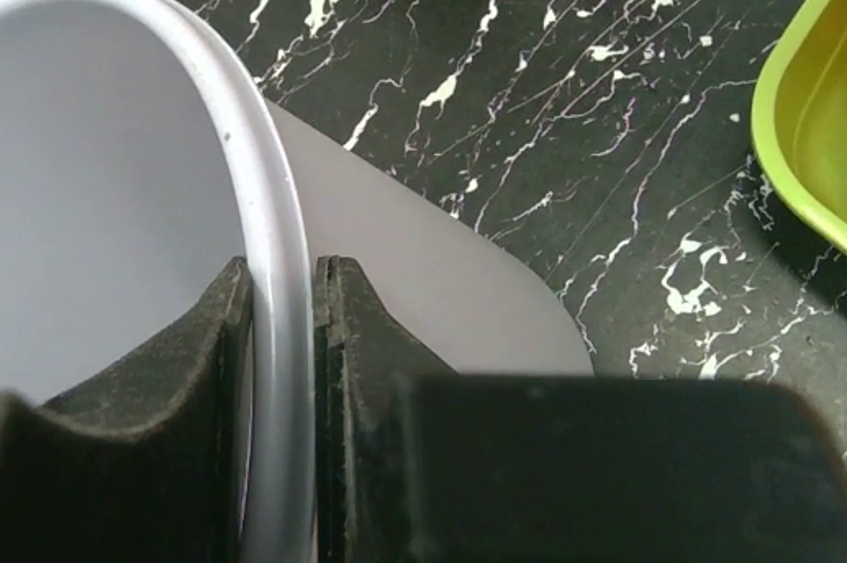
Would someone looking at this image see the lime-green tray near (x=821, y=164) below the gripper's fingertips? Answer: No.
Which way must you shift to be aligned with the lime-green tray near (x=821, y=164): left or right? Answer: Right, judging by the image.
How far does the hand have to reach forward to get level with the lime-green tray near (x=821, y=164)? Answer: 14.2 cm along the approach axis.
